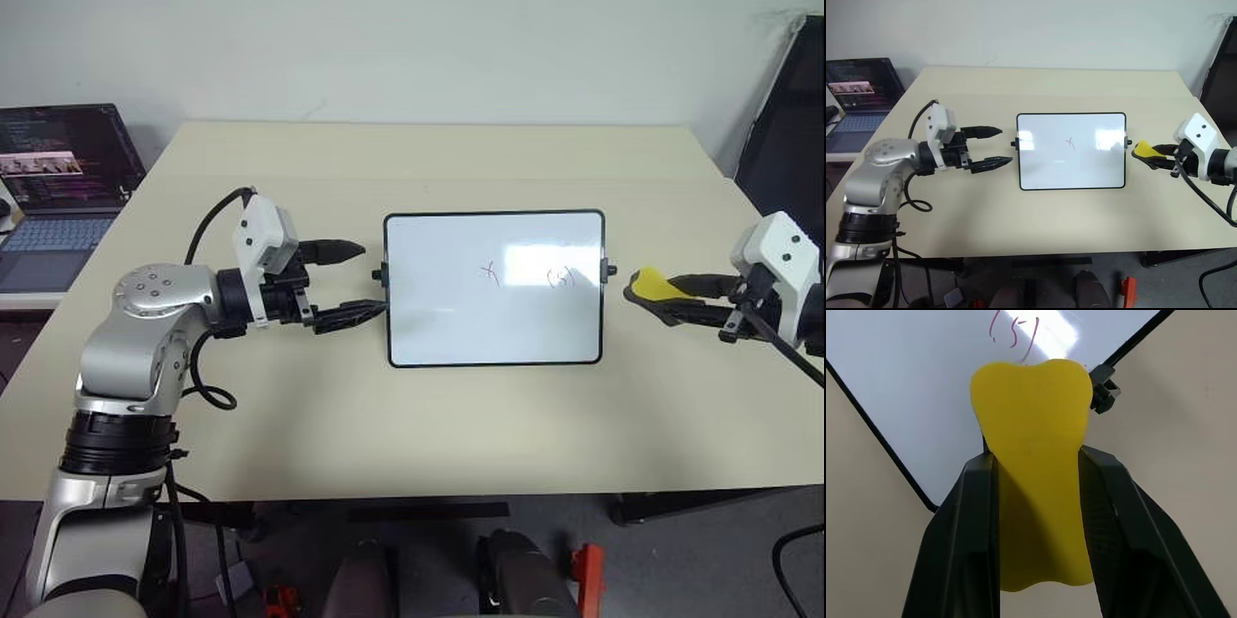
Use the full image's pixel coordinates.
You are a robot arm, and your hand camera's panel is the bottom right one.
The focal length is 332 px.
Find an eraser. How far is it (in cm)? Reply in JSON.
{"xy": [1034, 474], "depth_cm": 9.4}
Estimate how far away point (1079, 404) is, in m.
0.10
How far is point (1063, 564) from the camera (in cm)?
9.3
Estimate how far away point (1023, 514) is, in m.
0.09
